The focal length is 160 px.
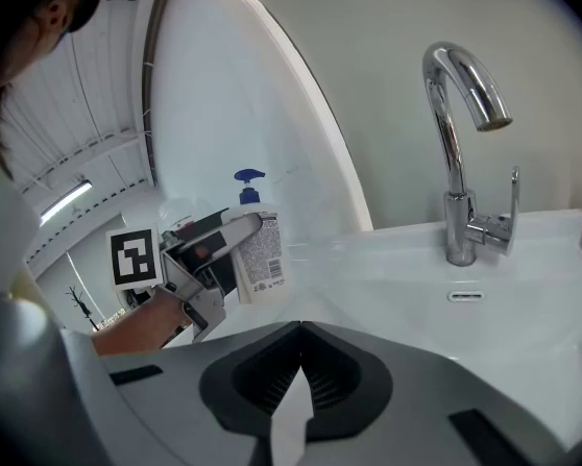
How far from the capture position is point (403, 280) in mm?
215

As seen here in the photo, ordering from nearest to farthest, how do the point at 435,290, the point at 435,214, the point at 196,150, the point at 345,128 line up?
the point at 435,290, the point at 435,214, the point at 345,128, the point at 196,150

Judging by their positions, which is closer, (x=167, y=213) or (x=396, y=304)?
(x=396, y=304)

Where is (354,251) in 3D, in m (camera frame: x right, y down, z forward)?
(0.145, 0.043, 0.343)

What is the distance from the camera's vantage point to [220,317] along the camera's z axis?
180mm

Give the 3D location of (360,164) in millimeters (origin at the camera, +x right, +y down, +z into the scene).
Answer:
(194, -199, 406)

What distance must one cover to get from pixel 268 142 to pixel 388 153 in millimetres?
314

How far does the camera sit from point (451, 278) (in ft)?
0.529

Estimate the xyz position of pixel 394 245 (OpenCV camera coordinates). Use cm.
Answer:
(20.6, 2.3, 27.5)

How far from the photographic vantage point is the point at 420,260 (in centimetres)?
22.0

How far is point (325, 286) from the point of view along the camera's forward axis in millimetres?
306

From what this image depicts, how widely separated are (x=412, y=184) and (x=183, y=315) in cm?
53.3

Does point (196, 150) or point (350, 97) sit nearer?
point (350, 97)

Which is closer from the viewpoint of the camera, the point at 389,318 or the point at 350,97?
the point at 389,318

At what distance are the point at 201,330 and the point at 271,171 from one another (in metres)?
0.406

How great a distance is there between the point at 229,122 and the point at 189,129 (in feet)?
1.462

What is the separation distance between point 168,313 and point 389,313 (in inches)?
12.01

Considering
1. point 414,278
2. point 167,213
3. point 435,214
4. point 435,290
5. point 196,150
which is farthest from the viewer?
point 167,213

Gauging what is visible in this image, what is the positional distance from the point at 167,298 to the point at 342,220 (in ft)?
1.282

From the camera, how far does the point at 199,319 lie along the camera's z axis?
0.168m

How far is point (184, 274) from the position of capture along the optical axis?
5.88 inches

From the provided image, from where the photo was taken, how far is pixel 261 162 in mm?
449

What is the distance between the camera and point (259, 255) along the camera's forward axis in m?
0.218
